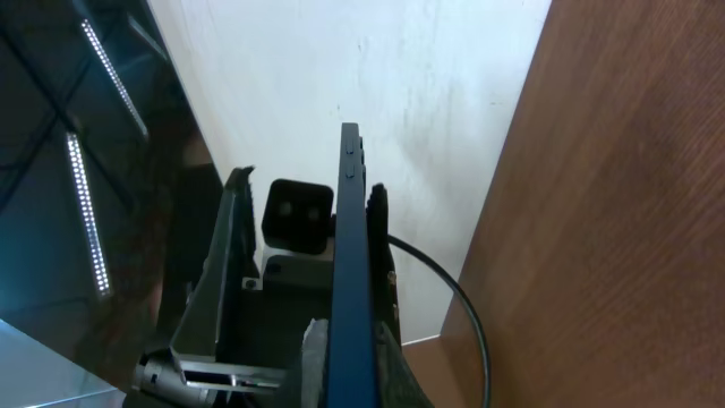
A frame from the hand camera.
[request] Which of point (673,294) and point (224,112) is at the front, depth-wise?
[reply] point (673,294)
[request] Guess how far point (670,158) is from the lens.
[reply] about 28.5 cm
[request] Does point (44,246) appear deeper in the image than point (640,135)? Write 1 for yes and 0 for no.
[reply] 1
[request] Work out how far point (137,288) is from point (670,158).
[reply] about 101.5 cm
